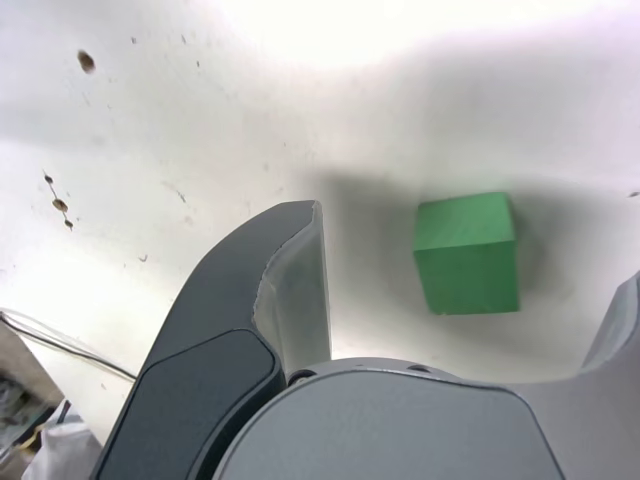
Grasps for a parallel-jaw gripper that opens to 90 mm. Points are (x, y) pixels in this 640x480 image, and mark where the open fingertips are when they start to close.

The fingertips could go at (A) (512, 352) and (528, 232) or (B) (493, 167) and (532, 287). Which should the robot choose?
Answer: B

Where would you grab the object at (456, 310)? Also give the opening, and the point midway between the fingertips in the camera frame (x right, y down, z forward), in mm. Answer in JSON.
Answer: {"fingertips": [[402, 248], [533, 234]], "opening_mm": 61, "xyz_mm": [72, 0, 190]}

